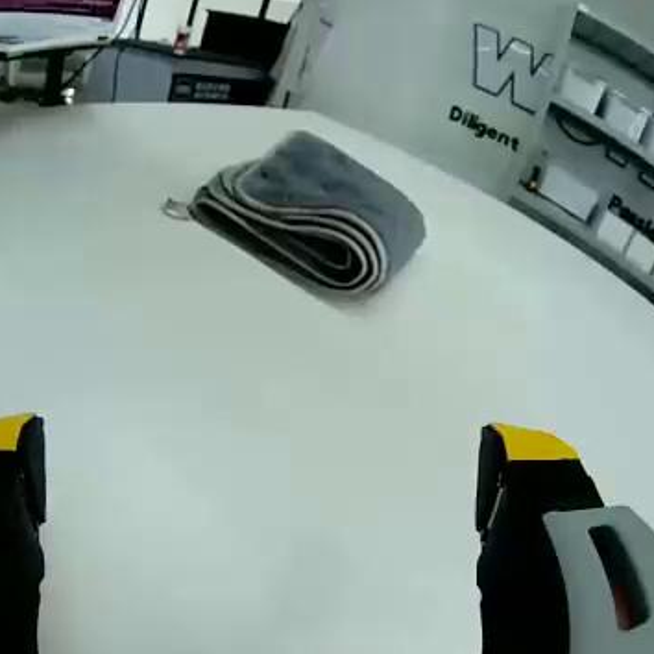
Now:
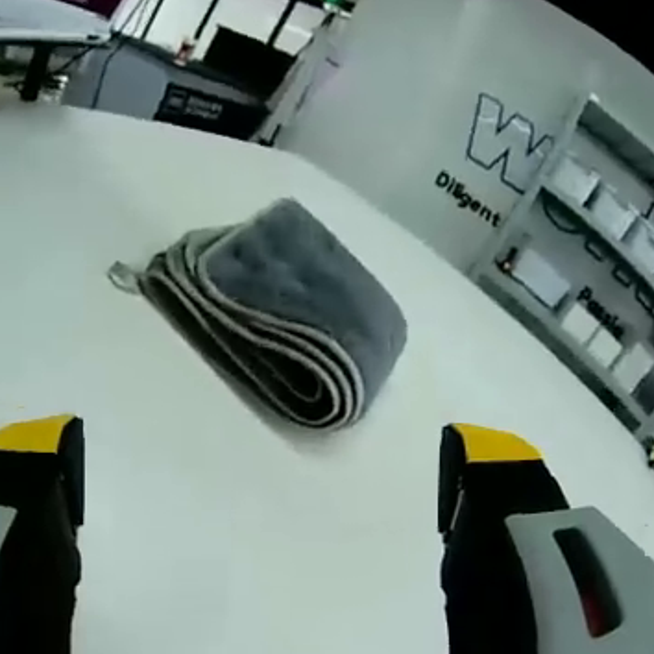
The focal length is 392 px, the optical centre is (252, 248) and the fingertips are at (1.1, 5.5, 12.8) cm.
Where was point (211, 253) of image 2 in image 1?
[244, 178]
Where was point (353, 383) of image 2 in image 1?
[376, 247]
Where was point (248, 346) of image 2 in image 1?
[285, 234]
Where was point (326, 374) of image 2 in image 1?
[352, 241]
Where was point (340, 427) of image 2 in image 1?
[373, 290]
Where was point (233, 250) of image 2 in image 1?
[261, 173]
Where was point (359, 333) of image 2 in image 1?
[376, 212]
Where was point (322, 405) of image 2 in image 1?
[353, 270]
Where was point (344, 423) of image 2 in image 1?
[374, 284]
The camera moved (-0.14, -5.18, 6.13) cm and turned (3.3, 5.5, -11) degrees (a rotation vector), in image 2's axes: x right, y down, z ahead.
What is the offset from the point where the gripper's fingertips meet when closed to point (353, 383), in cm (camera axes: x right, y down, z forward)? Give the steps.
Same point in image 1: (376, 247)
Lens distortion: too large to triangulate
Depth by eye ≈ 22.0 cm
Right of the camera ≈ 6.1 cm
Down from the camera ≈ 8.1 cm
From the fingertips = (right, down, depth) - fingertips = (6.1, 8.1, 22.0) - (1.1, 5.5, 12.8) = (5.0, 2.6, 9.2) cm
Between the fingers? no
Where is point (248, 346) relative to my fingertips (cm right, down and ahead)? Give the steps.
Same point in image 1: (285, 234)
Lens distortion: small
Without the rotation = (285, 234) rotated by (-3.3, -5.5, 11) degrees = (247, 259)
Disparity in y = 259 - 346 = -87 px
Pixels from centre = 259 - 248 = 11 px
Depth = (focal length × move down - pixels from centre × move ahead) / disparity = (392 × (-5.18) - 11 × 6.13) / (-87) = (-2030.56 - 67.43) / (-87) = -2097.99 / (-87) = 24.1 cm
Right of the camera ≈ -0.3 cm
Down from the camera ≈ 6.2 cm
From the fingertips = (right, down, depth) - fingertips = (-0.3, 6.2, 24.1) - (1.1, 5.5, 12.8) = (-1.4, 0.7, 11.3) cm
Between the fingers? no
